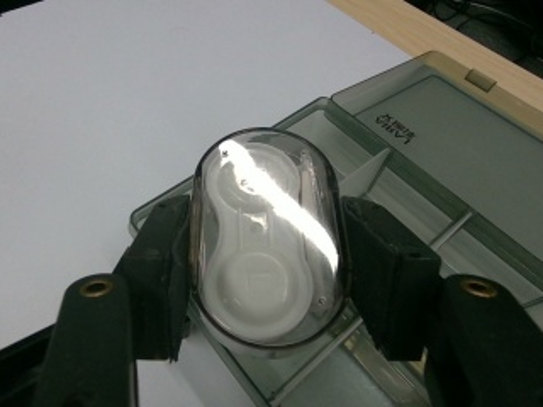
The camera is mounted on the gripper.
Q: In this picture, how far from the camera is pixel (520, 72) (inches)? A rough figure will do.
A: 13 inches
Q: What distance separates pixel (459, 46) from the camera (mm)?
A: 349 millimeters
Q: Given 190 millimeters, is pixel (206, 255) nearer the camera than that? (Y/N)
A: Y
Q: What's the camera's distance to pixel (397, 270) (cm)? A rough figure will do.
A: 7 centimeters
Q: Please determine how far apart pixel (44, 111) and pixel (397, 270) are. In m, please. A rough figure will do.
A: 0.26 meters
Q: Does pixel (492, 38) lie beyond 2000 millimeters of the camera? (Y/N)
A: N
